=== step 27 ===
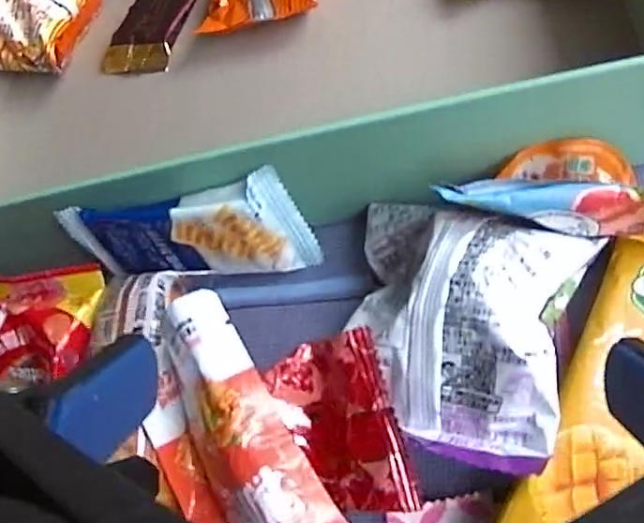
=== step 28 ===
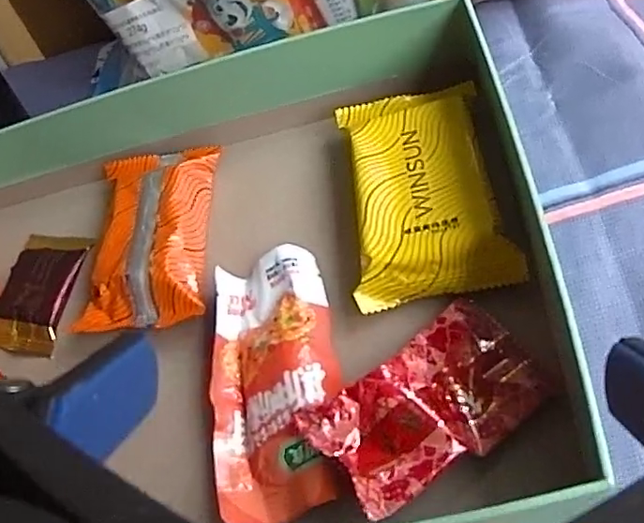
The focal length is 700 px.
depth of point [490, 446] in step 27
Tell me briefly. Somewhere near 19.5 centimetres.
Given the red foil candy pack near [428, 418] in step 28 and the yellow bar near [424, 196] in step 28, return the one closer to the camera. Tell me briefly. The red foil candy pack is nearer.
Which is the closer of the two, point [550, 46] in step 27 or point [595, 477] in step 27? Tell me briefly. Should be point [595, 477] in step 27.
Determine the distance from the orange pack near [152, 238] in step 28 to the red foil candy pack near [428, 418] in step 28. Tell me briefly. Somewhere around 15.8 centimetres.
